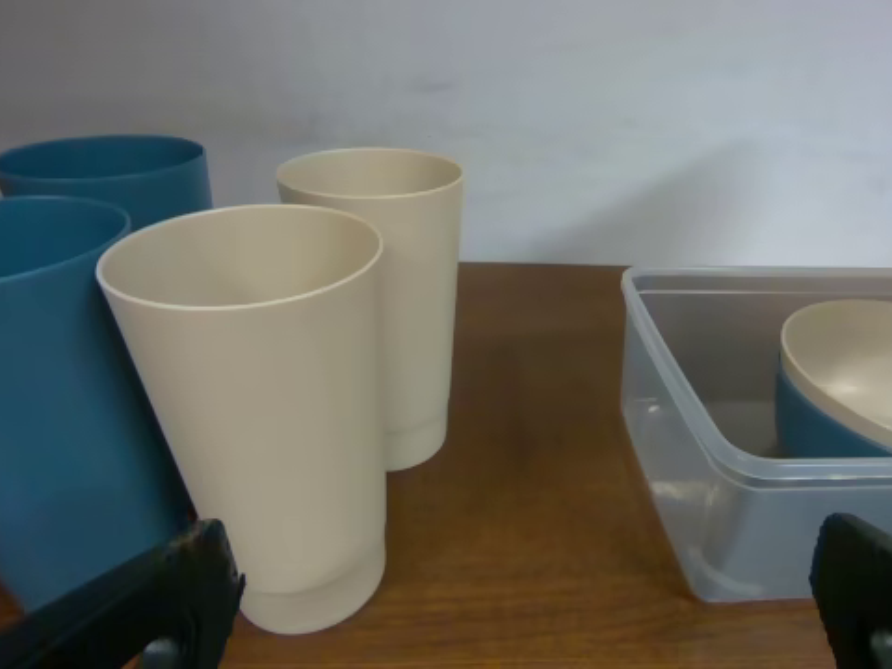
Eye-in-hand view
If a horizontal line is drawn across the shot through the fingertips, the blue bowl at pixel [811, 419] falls above it.
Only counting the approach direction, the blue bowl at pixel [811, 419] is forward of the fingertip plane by 19.2 centimeters.
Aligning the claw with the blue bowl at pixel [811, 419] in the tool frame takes 14.7 centimeters to the right and 10.5 centimeters down.
